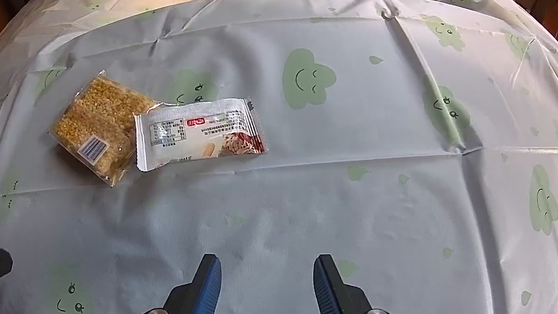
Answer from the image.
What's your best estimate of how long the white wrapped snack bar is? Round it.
9 centimeters

